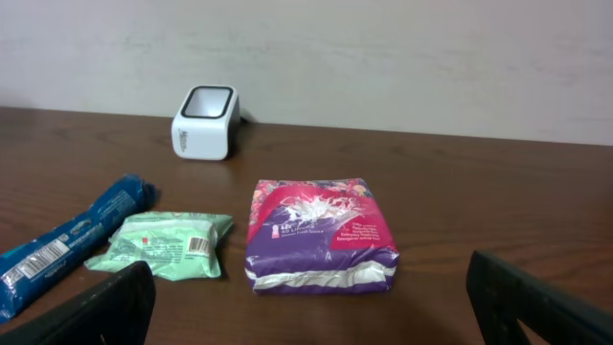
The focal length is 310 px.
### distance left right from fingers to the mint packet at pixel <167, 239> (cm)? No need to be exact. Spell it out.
Left thirteen centimetres.

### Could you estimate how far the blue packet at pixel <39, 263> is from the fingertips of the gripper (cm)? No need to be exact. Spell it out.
Thirty centimetres.

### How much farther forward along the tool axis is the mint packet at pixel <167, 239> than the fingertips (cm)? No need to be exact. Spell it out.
Seventeen centimetres.

